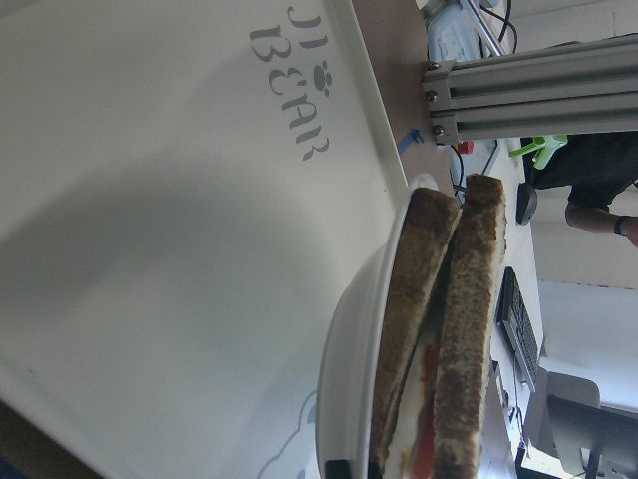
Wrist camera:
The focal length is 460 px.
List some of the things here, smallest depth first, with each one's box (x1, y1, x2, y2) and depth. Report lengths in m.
white tray: [316, 175, 437, 479], 0.135 m
white tray: [0, 0, 408, 479], 0.203 m

